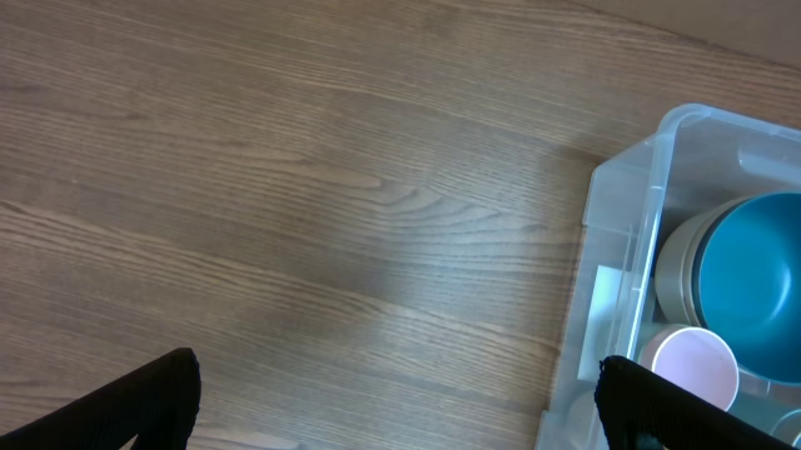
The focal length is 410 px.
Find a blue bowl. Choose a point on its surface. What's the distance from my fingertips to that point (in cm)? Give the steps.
Where the fingertips would meet: pixel (399, 370), depth: about 9.5 cm
Blue bowl: pixel (746, 268), depth: about 41.7 cm
Forward = object depth - fingertip depth = 41.7 - 9.5 = 32.2 cm
Right of the fingertips: about 35.7 cm
Down from the fingertips: about 0.9 cm
Distance = sqrt(forward^2 + right^2 + down^2) = sqrt(32.2^2 + 35.7^2 + 0.9^2) = 48.1 cm
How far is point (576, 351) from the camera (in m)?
0.44
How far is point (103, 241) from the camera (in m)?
0.41
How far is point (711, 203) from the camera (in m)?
0.43
